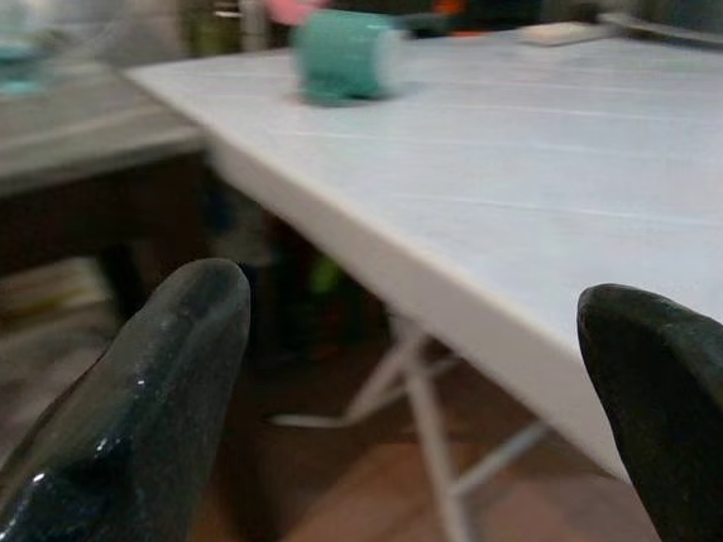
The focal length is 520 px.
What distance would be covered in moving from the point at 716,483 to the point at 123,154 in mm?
449

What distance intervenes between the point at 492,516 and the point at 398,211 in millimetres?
742

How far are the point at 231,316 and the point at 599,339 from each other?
0.065 m

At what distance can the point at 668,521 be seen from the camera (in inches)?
2.89

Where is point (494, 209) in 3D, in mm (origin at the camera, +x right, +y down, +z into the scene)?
(79, -37, 302)

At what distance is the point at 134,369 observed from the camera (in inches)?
2.52

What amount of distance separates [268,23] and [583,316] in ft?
2.666

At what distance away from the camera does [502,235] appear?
0.274 m

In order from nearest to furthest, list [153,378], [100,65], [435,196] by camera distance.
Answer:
[153,378] → [435,196] → [100,65]

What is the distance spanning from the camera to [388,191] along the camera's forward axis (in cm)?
32.9

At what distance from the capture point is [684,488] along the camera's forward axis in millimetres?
69

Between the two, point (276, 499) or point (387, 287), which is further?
point (276, 499)

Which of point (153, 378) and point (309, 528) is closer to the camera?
point (153, 378)

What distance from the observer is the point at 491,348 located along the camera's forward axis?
0.757ft

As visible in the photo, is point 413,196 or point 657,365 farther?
point 413,196

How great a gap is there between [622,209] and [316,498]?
78.8cm

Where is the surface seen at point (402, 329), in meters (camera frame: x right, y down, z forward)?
(0.056, 0.077, 0.692)

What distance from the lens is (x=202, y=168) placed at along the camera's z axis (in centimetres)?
46.7

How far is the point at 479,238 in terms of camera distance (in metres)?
0.274

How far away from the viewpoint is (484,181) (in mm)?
337

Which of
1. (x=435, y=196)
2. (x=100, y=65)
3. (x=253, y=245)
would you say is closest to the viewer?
(x=435, y=196)

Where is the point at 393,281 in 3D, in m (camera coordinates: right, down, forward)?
(0.018, 0.005, 0.282)

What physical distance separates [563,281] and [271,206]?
0.780 ft
